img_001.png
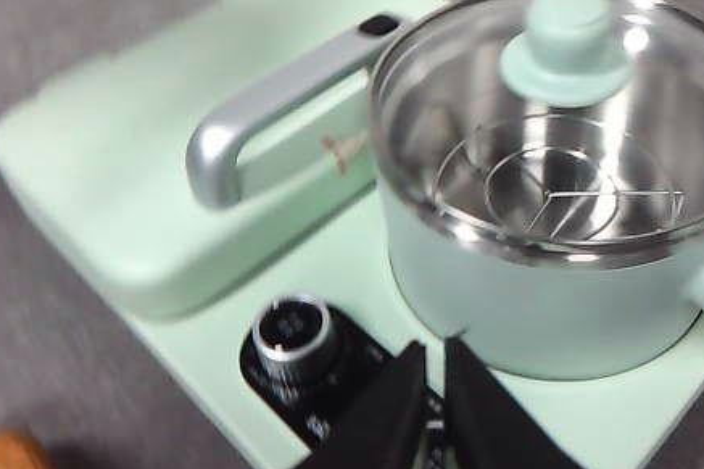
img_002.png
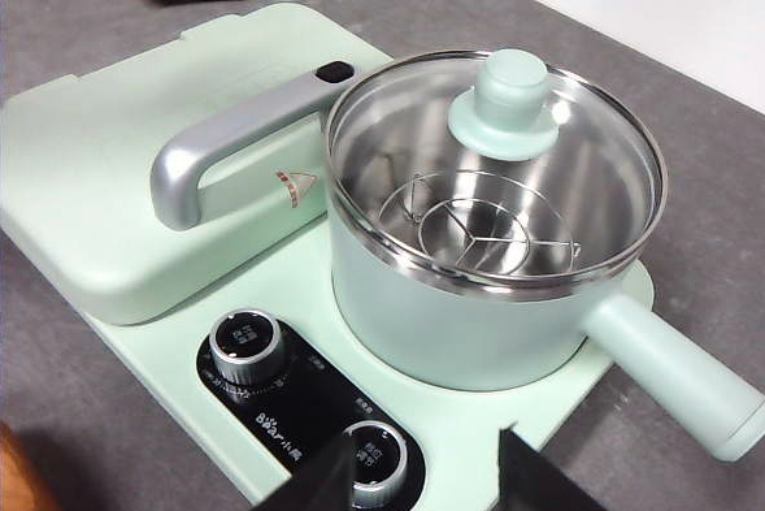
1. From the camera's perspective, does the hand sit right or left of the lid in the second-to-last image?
left
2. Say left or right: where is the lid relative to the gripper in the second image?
right
